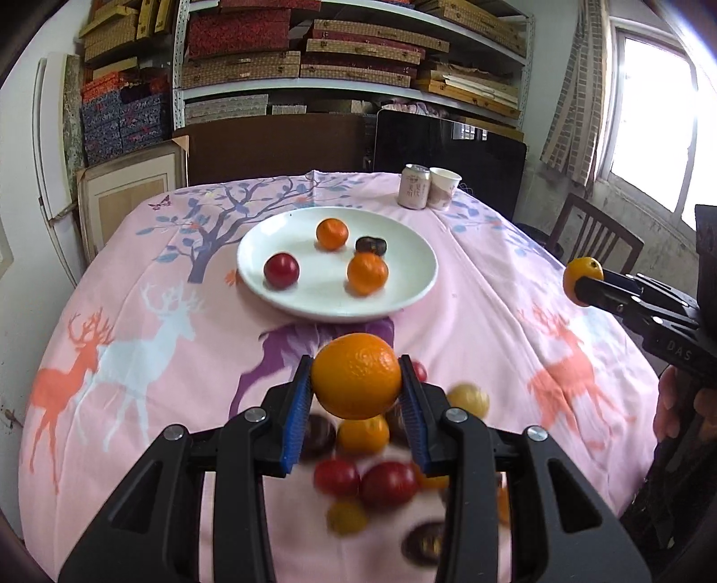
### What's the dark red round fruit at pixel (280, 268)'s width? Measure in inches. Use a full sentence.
The width of the dark red round fruit at pixel (280, 268) is 1.6 inches.

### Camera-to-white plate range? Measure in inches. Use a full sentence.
The camera sees the white plate at a depth of 12.2 inches.

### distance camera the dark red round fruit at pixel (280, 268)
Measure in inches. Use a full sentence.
The estimated depth of the dark red round fruit at pixel (280, 268) from the camera is 11.6 inches.

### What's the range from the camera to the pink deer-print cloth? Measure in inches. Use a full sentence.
The camera is separated from the pink deer-print cloth by 9.5 inches.

